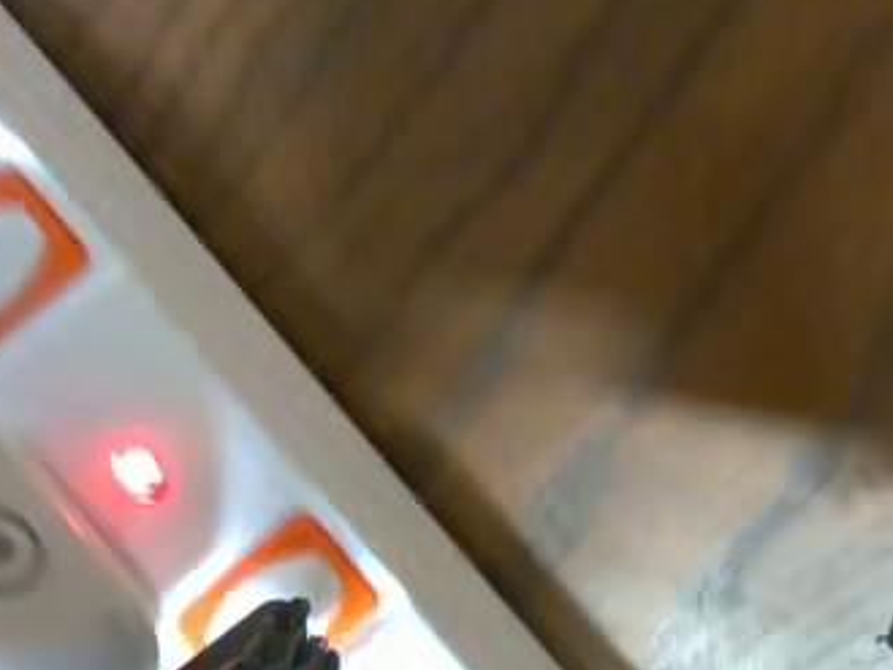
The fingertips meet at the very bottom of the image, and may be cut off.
Q: Vertically, in the gripper's view, how far is the small red lamp @ (134, 476) from the jaws' center line, in cm? Tell me briefly.
A: Looks like 1.1 centimetres up.
Q: Please estimate how far the small red lamp @ (134, 476) lies ahead of the gripper tips along its pointing axis. Give it in cm. Tell me briefly.
A: Around 1.9 centimetres to go.
Q: How far laterally do the gripper fingers have to travel to be aligned with the small red lamp @ (134, 476), in cm? Tell me briefly.
A: Approximately 5.5 centimetres left.
